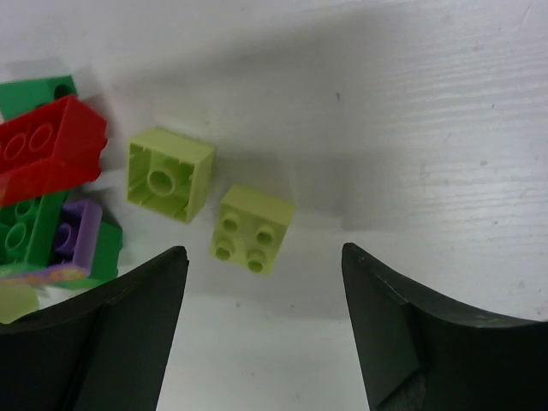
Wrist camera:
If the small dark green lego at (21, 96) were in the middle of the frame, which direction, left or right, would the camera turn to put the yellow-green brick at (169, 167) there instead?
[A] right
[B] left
A

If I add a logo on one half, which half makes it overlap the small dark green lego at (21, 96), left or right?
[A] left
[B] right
A

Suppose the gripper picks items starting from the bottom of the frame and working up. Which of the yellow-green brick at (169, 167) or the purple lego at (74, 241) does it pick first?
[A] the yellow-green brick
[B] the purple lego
B

